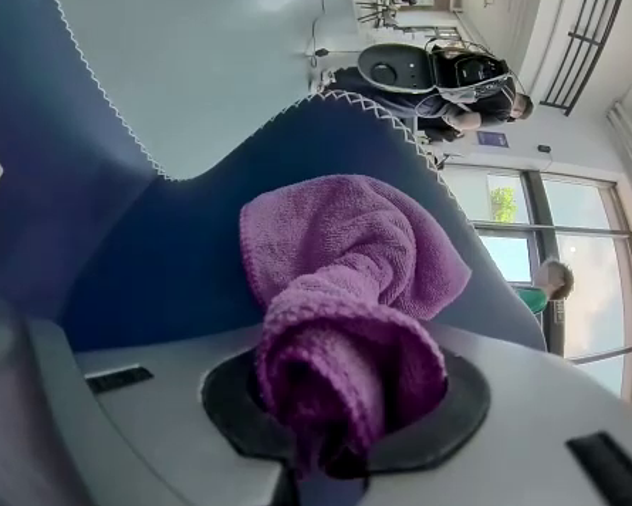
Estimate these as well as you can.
[request] The surface at (523, 107) or the surface at (521, 63), which one's closer?
a: the surface at (521, 63)
b: the surface at (523, 107)
[reply] b
[request] Distance between the surface at (423, 167) and the surface at (249, 87) please
a: 1.669 meters
b: 2.525 meters
c: 1.104 meters
[reply] c
[request] what depth is the surface at (249, 87) at
a: 0.458 meters
b: 0.249 meters
c: 1.544 meters
d: 0.840 meters
[reply] d
